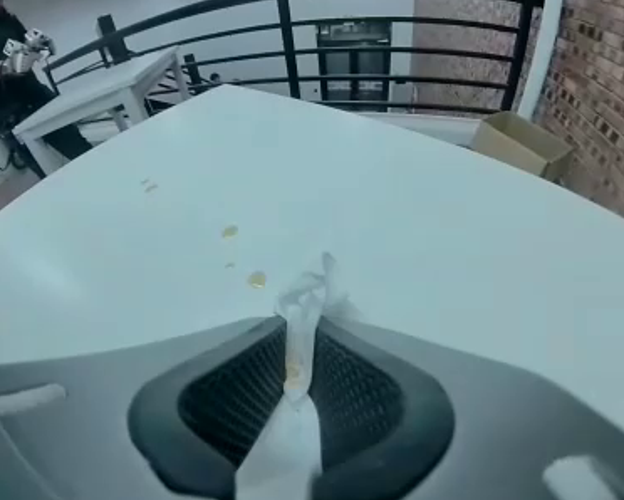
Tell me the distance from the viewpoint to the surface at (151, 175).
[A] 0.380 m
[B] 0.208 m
B
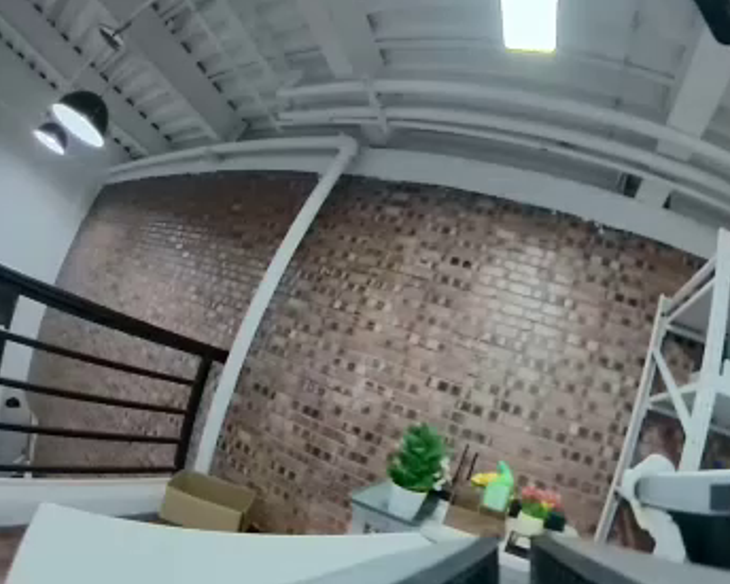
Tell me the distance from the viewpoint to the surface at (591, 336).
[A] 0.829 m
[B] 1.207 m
B
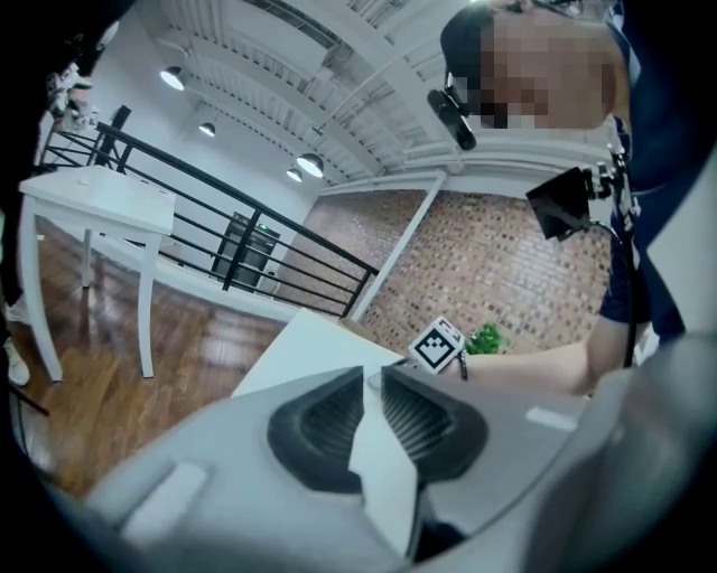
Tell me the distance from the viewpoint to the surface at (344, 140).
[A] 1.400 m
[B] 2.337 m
B
